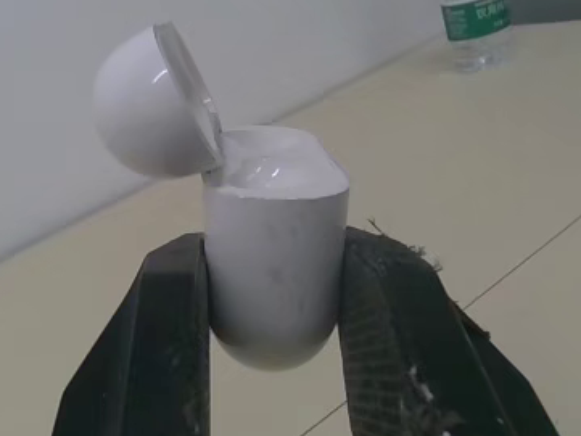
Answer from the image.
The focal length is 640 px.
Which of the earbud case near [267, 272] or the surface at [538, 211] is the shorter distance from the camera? The earbud case near [267, 272]
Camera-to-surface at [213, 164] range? Roughly 3.3 inches
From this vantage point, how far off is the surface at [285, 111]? Roughly 30.4 inches
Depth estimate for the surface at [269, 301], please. Roughly 3.4 inches
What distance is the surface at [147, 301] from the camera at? Roughly 2.9 inches
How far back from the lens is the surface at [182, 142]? Roughly 3.1 inches
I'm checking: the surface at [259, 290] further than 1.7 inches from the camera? Yes
